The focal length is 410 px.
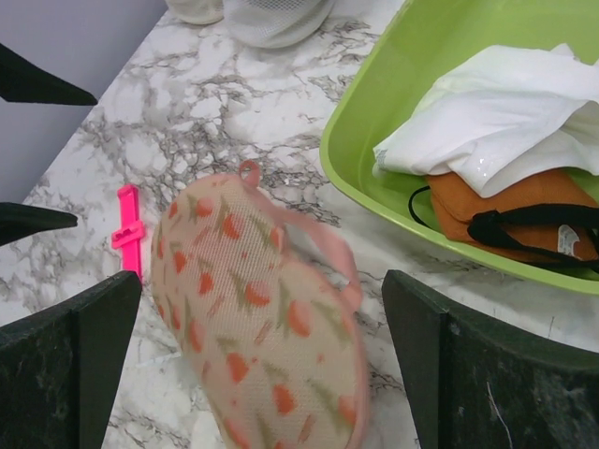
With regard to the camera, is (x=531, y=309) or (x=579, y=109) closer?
(x=579, y=109)

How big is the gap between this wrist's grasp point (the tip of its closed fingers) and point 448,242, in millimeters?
184

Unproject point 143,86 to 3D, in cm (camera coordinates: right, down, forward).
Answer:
(-26.3, -23.3, 67.0)

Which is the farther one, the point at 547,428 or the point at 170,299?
the point at 170,299

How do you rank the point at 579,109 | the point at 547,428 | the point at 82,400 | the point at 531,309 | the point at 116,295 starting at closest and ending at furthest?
the point at 547,428, the point at 82,400, the point at 116,295, the point at 579,109, the point at 531,309

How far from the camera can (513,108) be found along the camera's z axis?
311 mm

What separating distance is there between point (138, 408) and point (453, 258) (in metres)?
0.35

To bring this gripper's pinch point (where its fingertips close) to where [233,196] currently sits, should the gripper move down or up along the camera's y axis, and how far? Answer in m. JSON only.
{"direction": "up", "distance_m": 0.045}

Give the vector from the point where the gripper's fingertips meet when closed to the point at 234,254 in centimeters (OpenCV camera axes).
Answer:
(-4.1, 0.7, 19.9)

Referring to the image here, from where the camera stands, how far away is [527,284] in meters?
0.33

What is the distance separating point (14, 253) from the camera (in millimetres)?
621

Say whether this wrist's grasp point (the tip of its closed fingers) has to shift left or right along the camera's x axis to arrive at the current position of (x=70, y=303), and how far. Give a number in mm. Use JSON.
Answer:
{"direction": "left", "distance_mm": 46}

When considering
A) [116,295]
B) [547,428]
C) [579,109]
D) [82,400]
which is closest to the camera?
[547,428]

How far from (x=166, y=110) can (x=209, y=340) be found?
41.9 cm

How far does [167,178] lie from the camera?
21.78 inches

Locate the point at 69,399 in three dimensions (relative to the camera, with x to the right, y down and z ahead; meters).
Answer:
(-0.056, 0.043, 0.094)

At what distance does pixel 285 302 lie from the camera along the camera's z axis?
308 millimetres

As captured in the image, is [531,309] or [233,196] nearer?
[531,309]

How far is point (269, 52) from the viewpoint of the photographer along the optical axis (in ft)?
1.90

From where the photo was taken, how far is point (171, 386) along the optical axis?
0.42 metres

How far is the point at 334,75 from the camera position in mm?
511

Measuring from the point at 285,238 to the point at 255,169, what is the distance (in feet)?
0.57

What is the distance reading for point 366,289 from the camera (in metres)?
0.38

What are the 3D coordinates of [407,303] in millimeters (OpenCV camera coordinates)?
(32, 24, 124)

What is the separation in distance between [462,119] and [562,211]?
0.315ft

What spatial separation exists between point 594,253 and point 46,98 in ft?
1.34

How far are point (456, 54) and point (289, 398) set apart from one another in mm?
391
